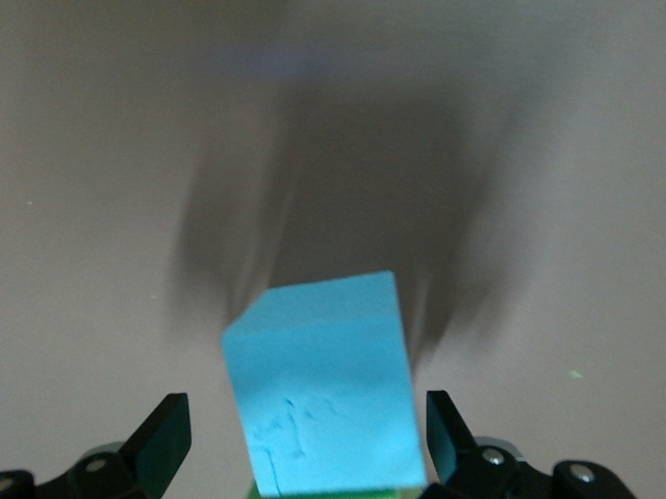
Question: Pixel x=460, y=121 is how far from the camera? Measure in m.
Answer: 0.162 m

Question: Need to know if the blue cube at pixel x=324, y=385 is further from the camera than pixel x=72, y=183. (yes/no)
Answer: no

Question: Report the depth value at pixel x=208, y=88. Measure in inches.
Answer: 6.7 in

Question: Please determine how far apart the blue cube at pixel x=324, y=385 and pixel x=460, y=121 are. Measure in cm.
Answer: 11.4 cm

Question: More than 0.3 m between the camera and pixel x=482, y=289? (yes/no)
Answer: no

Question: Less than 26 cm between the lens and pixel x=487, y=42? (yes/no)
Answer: yes

